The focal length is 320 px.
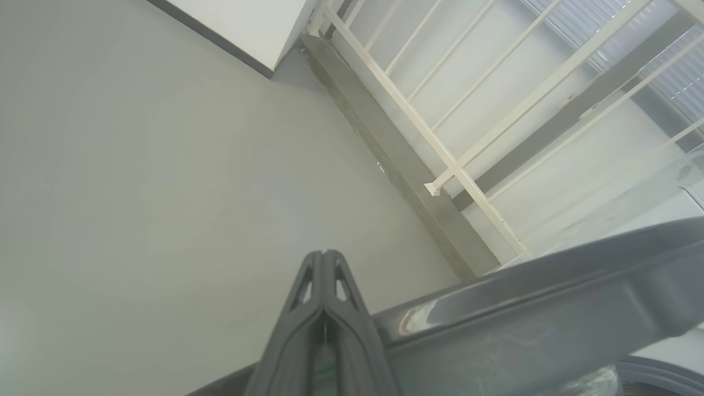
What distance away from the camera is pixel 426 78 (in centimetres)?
126.7

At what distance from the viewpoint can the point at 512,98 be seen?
1.109 m

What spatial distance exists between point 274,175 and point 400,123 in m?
0.690

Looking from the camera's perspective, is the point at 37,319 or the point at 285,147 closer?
the point at 37,319

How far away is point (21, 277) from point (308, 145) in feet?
2.927

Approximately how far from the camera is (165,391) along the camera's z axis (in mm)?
507

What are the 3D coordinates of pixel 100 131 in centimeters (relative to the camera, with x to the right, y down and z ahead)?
(-62.7, -16.7, 74.4)

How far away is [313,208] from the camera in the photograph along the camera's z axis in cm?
100.6

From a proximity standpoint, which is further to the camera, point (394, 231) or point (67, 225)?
point (394, 231)

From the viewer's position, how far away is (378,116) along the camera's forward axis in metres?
1.481

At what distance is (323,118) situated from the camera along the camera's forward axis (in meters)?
1.389

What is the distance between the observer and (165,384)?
0.516 meters

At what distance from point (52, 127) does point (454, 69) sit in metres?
1.245

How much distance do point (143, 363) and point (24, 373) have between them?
0.164 m

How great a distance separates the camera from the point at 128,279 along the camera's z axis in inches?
22.96

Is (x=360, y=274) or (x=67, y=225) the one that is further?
(x=360, y=274)

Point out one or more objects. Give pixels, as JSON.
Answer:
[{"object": "white railing", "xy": [438, 151]}]

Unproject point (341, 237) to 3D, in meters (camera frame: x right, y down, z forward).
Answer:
(-0.031, 0.125, 0.996)
